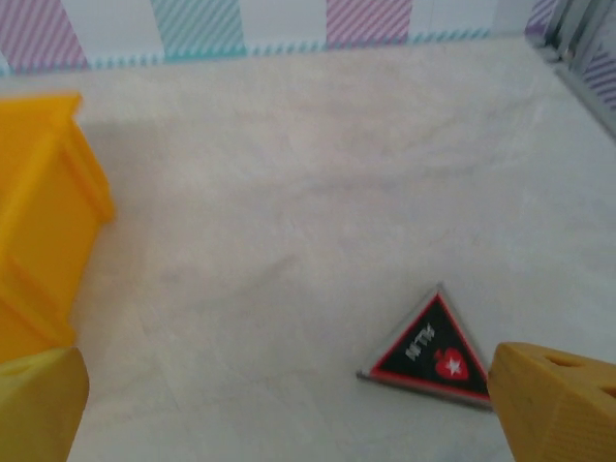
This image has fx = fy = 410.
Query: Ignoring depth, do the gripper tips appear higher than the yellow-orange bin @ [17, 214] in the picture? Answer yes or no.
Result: No.
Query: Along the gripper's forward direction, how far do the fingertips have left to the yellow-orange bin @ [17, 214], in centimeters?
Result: 9.2
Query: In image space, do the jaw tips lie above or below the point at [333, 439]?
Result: Above.
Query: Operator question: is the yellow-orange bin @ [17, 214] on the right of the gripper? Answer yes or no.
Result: No.
